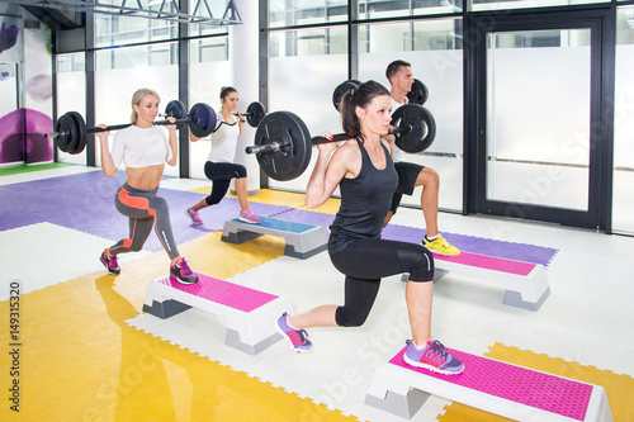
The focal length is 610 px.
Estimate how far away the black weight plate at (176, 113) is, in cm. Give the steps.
Edges: (168, 102), (188, 123)
Physical size ~ 19.2 cm
Size in the image = sqrt((188 - 168)**2 + (123 - 102)**2) = 29 px
Distance from the camera = focal length * physical size / size in the image = 610 * 19.2 / 29 = 403.9 cm
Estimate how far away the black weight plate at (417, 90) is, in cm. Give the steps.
Edges: (417, 79), (417, 104)
Physical size ~ 17.4 cm
Size in the image = 104 - 79 = 25 px
Distance from the camera = focal length * physical size / size in the image = 610 * 17.4 / 25 = 424.6 cm
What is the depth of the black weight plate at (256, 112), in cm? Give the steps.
Edges: (262, 104), (248, 123)
Physical size ~ 19.5 cm
Size in the image = sqrt((262 - 248)**2 + (123 - 104)**2) = 24 px
Distance from the camera = focal length * physical size / size in the image = 610 * 19.5 / 24 = 495.6 cm
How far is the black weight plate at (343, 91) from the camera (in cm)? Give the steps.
Edges: (358, 80), (335, 109)
Physical size ~ 25.4 cm
Size in the image = sqrt((358 - 335)**2 + (109 - 80)**2) = 37 px
Distance from the camera = focal length * physical size / size in the image = 610 * 25.4 / 37 = 418.8 cm
